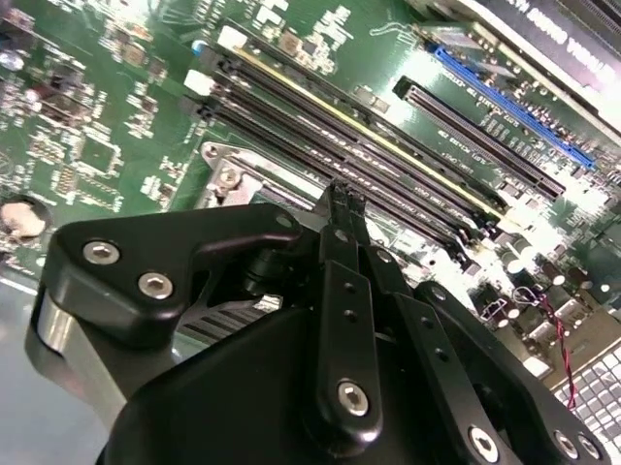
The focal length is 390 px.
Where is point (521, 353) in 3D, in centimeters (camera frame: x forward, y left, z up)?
(20.6, -11.5, -6.7)

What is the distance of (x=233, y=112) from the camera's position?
16.3 cm

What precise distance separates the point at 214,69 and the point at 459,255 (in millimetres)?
137

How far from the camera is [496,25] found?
0.088 meters

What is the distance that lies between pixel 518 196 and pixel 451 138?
0.046m

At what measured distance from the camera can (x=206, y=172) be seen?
0.181 metres

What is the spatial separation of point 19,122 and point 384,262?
0.560ft

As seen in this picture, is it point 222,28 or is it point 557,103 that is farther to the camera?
point 222,28

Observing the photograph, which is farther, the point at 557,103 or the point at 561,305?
the point at 561,305

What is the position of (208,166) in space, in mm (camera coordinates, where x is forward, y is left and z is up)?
(180, 47, 30)

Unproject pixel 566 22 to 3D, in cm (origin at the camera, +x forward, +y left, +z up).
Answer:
(8.8, -6.0, 4.8)

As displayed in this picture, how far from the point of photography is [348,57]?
156 millimetres

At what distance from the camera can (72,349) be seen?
2.85 inches

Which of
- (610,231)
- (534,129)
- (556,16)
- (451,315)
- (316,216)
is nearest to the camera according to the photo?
(556,16)

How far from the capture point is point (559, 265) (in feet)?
0.673

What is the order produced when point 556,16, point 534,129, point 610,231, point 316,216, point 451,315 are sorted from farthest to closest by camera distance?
point 610,231, point 534,129, point 316,216, point 451,315, point 556,16

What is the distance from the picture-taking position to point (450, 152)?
0.576 feet

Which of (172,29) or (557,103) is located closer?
(557,103)

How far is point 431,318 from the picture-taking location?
3.78 inches

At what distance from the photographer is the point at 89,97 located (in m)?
0.165

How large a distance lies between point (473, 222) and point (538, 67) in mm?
102

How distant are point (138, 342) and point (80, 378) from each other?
0.046 feet

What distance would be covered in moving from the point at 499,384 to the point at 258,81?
13.6 cm
